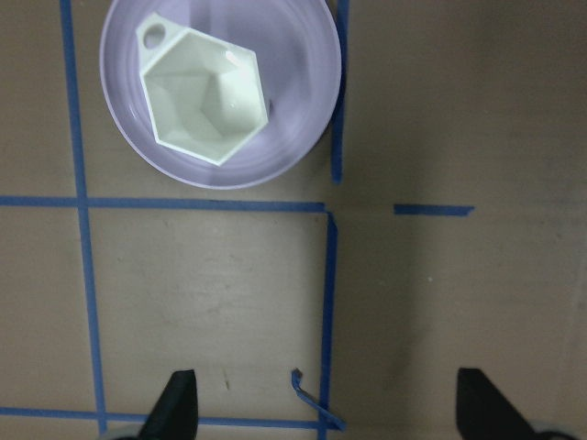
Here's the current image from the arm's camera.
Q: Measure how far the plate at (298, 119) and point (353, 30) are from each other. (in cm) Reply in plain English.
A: That's roughly 8.7 cm.
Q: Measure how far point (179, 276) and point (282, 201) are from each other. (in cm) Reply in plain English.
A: That's roughly 12.8 cm.
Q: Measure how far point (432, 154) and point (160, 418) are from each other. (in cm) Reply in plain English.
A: That's roughly 33.2 cm.
